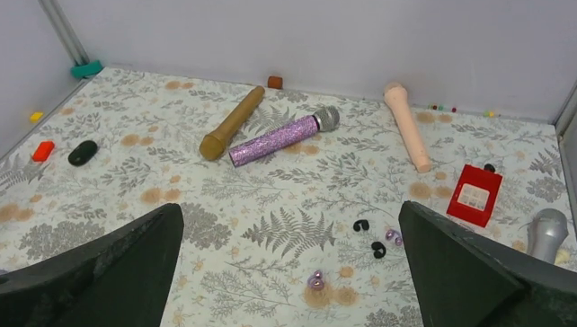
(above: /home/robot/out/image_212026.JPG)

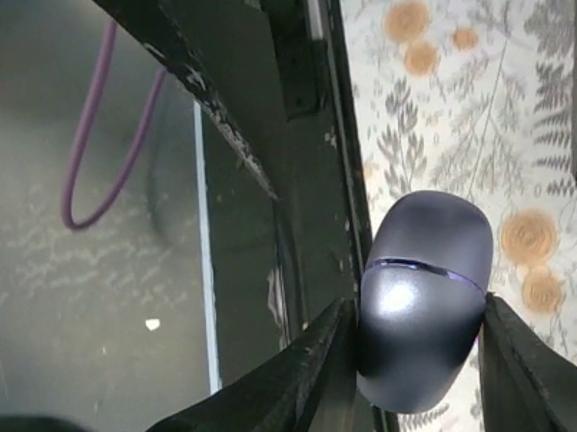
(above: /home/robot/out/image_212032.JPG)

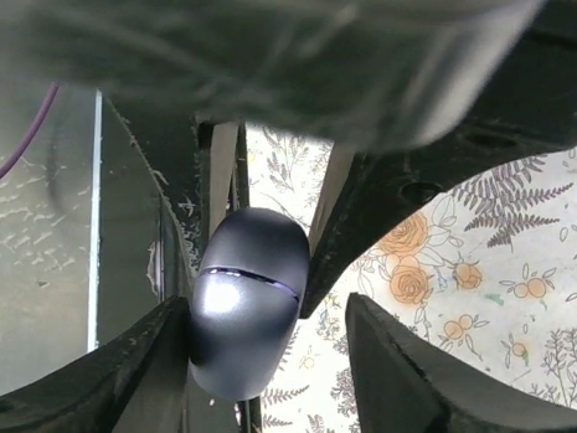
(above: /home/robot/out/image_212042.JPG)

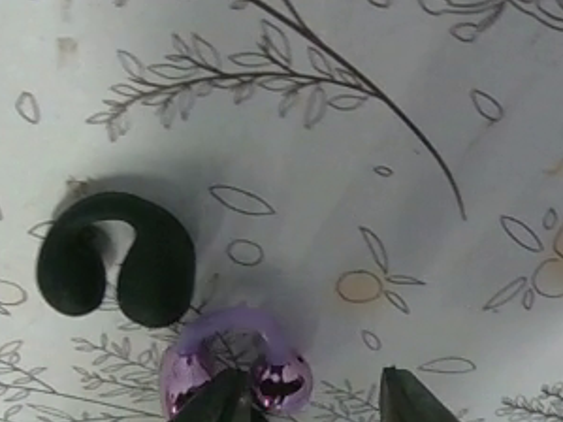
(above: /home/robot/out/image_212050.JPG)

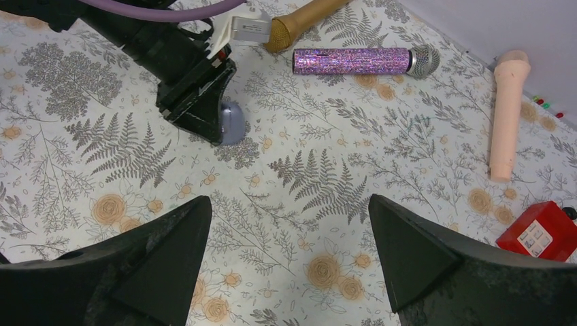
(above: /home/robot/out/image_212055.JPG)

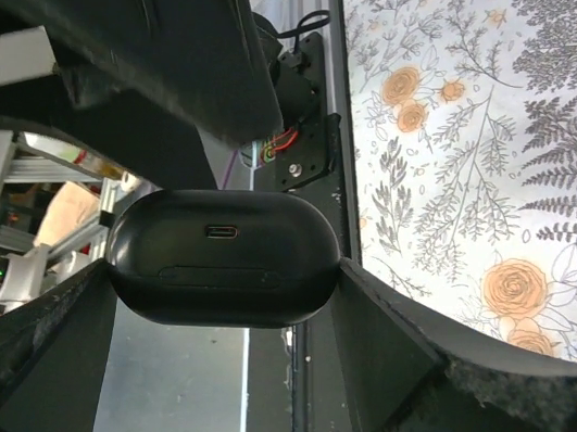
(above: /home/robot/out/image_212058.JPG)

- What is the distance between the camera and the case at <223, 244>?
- 125 mm
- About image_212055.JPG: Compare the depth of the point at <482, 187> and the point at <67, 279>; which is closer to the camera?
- The point at <67, 279>
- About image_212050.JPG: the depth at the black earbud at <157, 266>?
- 133 mm
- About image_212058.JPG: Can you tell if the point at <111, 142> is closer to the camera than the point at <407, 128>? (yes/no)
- Yes
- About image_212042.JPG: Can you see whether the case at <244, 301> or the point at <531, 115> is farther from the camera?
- The case at <244, 301>
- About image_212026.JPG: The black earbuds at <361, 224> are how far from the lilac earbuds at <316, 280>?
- 123 mm
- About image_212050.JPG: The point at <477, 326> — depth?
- 157 mm
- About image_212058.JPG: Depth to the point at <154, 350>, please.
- 588 mm
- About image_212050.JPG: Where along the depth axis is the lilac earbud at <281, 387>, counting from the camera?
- 161 mm
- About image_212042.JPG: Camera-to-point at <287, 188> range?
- 430 mm
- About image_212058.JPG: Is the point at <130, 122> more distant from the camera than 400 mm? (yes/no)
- No
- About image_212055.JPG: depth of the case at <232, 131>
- 396 mm
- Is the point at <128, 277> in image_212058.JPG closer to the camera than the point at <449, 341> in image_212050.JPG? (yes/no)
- Yes
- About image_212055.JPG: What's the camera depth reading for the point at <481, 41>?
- 523 mm
